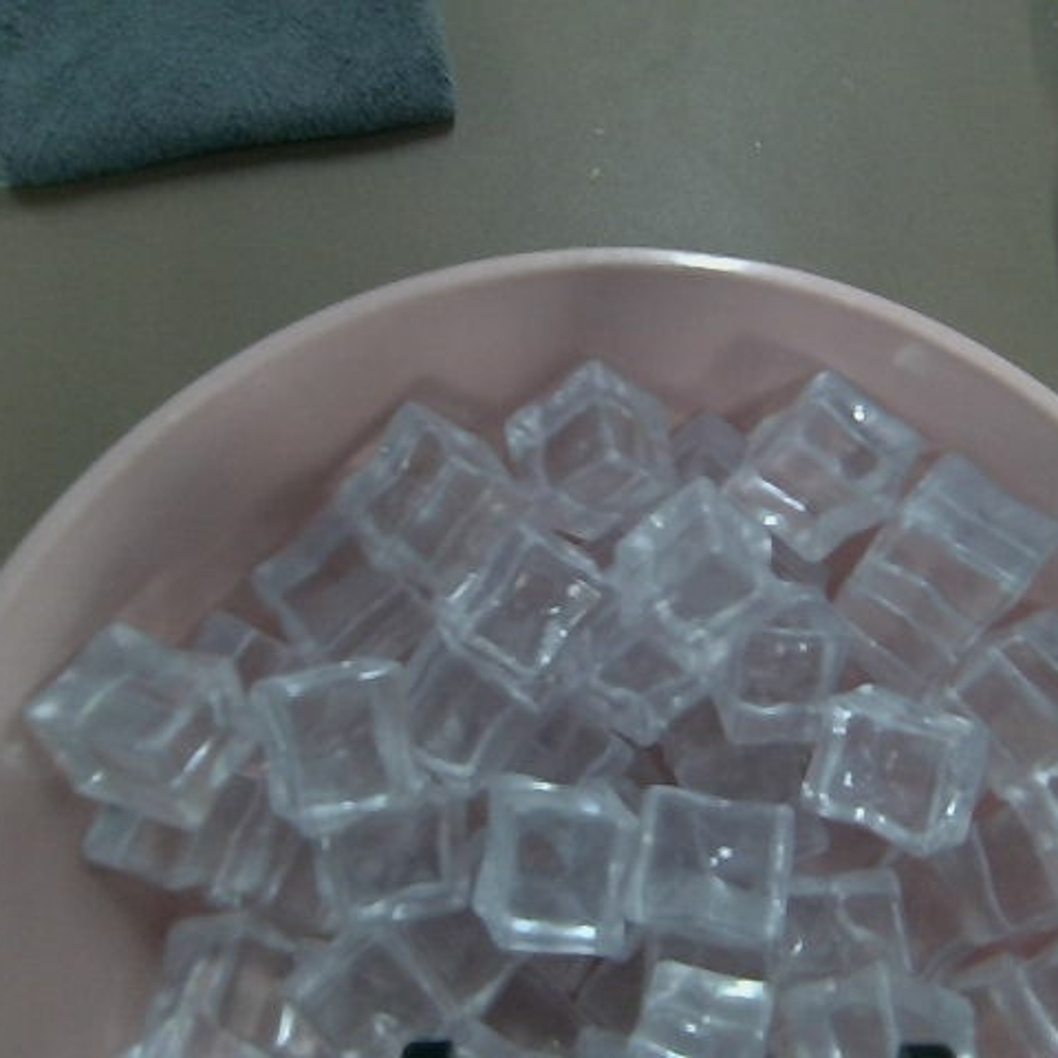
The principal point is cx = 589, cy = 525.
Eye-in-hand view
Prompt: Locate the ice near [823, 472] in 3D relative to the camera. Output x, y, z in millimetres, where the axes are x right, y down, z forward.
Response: [40, -9, 173]

